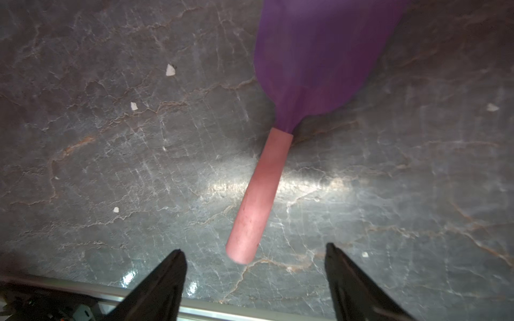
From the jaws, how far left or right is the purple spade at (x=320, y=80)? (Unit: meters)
Approximately 0.04 meters to the right.
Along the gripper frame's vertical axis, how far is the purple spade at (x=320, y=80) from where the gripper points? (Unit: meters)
It's 0.08 meters up in the gripper's frame.
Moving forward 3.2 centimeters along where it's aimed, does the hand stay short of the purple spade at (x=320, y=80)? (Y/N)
Y.
